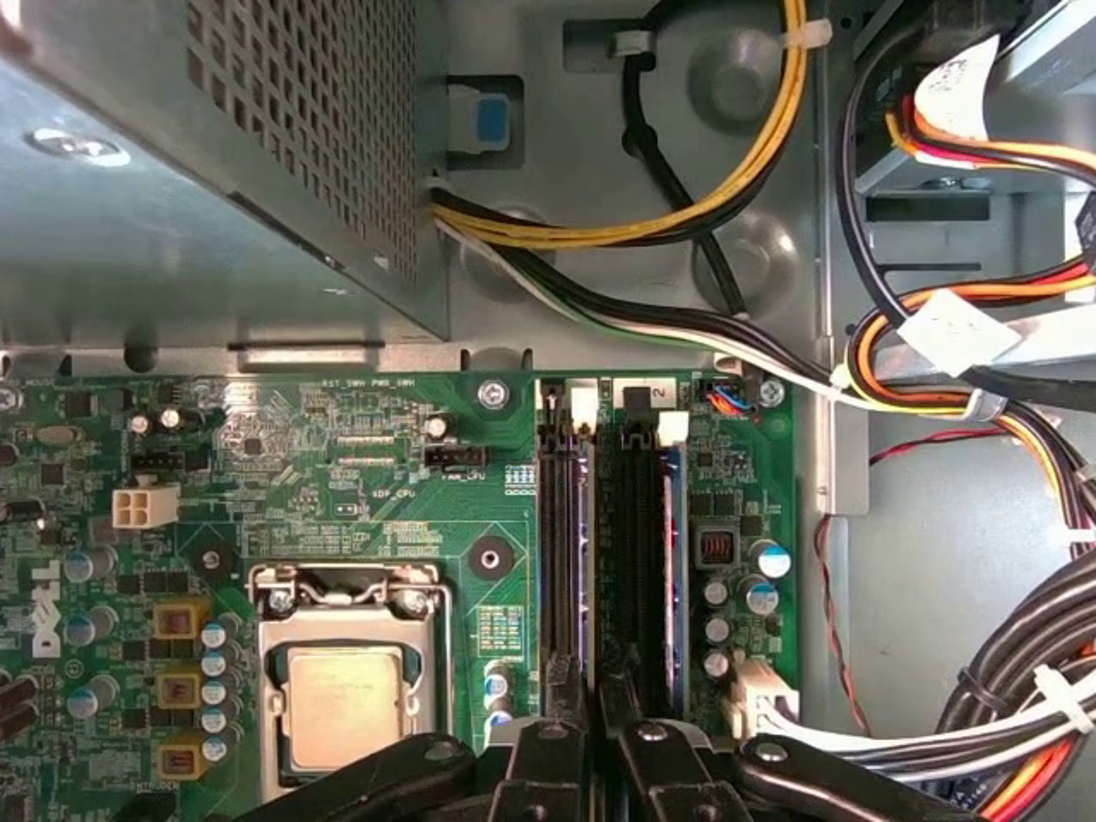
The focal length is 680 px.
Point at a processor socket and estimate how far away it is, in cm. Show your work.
Pixel: (351, 687)
Endpoints: (258, 683), (451, 670)
Size in the image = sqrt((451 - 258)^2 + (683 - 670)^2) = 193 px
True size: about 5.0 cm
Depth = focal length * true size / size in the image = 680 * 5.0 / 193 = 17.6 cm
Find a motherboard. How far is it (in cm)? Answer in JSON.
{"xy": [345, 464], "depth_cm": 18.0}
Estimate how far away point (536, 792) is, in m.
0.083
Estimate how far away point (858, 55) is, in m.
0.179
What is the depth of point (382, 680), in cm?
17.4
